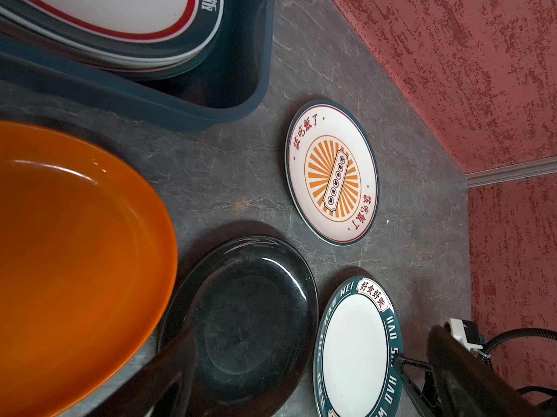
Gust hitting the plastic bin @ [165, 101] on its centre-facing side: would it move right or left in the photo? left
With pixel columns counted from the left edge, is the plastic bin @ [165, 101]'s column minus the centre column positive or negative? negative
